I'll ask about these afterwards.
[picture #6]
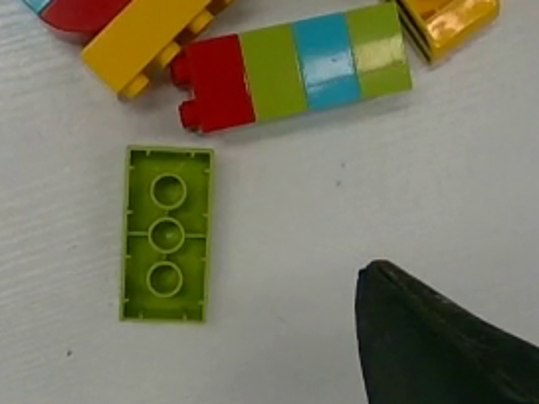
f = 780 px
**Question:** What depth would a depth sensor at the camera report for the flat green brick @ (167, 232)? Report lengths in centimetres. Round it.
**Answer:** 28

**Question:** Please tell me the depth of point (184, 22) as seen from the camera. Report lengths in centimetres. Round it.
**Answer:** 26

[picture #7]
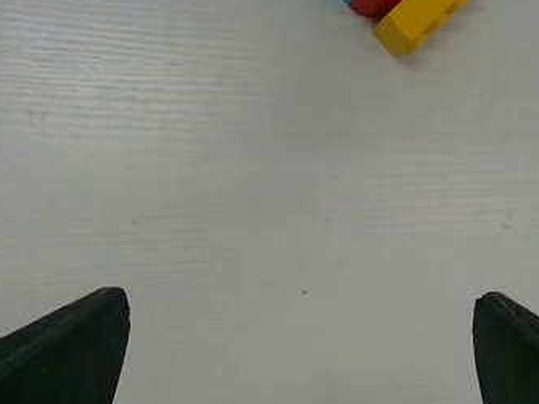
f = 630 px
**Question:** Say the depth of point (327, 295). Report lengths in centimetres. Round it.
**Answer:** 34

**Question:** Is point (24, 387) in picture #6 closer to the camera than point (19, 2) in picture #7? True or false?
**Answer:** true

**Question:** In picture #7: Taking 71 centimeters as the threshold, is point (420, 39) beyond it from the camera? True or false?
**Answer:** false

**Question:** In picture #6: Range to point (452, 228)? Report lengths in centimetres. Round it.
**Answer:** 32

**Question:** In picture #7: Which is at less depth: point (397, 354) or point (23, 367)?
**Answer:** point (23, 367)

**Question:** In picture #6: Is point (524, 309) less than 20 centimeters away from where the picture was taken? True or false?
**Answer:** false

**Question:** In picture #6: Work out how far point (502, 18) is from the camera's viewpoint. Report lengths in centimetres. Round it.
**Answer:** 31

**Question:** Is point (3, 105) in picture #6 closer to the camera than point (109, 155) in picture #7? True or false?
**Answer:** true

